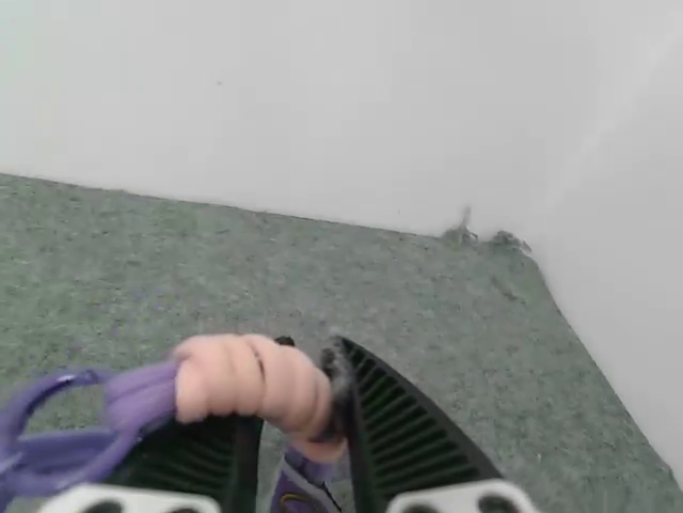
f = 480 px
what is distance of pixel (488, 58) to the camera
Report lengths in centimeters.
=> 47.9
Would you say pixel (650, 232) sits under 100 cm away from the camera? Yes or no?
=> Yes
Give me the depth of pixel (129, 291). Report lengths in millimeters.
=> 374
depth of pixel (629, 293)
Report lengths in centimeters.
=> 48.6
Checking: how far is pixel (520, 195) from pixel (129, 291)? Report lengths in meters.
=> 0.470
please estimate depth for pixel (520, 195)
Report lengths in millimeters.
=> 618
